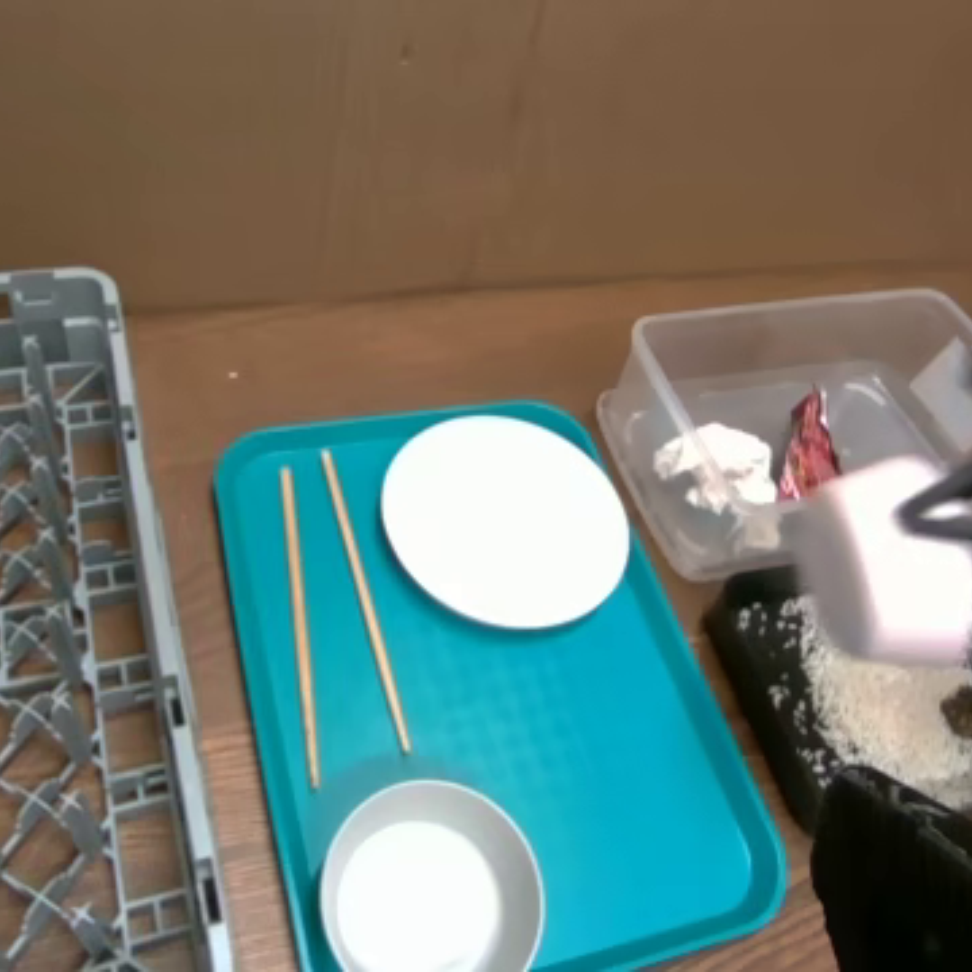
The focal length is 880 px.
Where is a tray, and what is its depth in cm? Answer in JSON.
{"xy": [568, 719], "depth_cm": 58.3}
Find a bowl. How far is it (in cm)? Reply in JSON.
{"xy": [430, 886], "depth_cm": 50.3}
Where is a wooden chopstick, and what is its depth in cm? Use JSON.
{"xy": [376, 635], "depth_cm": 59.6}
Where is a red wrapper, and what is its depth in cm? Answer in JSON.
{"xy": [803, 460], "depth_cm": 71.0}
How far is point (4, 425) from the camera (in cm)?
64.2
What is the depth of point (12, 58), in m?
0.553
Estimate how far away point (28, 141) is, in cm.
60.0
